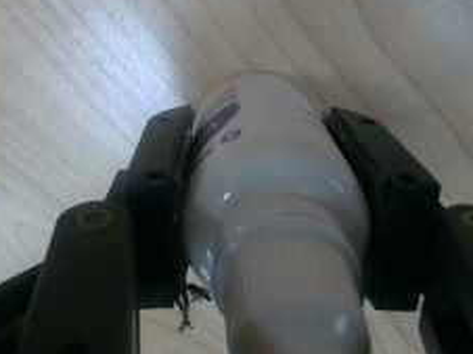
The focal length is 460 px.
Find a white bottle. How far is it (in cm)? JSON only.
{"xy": [275, 225], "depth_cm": 6.6}
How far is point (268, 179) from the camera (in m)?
0.073
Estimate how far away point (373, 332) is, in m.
0.139
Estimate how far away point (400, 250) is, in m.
0.077
